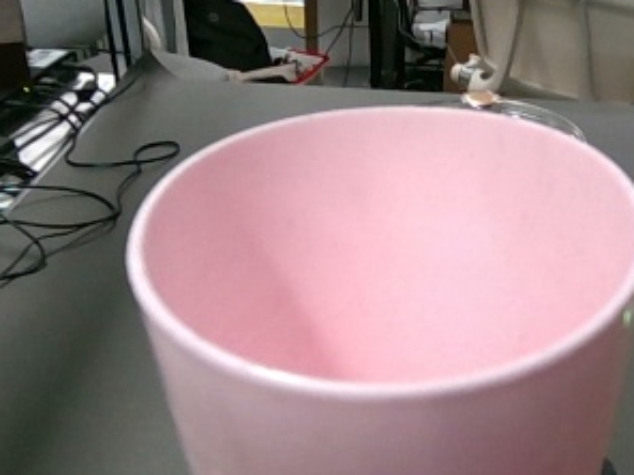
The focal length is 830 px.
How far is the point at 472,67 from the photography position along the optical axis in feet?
5.987

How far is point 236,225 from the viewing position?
0.446ft

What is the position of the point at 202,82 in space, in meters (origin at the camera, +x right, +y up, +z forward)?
(-0.180, 0.252, 1.391)

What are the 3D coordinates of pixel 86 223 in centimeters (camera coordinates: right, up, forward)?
(-26.5, 1.7, 103.7)

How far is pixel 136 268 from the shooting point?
10.7 cm

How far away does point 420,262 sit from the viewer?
147mm

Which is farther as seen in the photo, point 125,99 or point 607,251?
point 125,99

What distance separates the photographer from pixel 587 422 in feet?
0.309

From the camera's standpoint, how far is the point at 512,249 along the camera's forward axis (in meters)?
0.136

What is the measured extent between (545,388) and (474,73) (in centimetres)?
180.0

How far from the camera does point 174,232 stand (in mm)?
123

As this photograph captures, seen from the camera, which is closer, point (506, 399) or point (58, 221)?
point (506, 399)

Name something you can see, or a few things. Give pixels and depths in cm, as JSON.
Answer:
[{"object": "cup", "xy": [397, 362], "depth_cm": 15.6}]

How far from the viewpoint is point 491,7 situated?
1.672 metres

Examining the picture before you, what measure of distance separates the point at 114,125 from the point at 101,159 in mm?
102

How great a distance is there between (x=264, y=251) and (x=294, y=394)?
0.060m

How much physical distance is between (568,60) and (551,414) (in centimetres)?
164.9

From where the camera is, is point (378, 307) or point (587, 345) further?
point (378, 307)
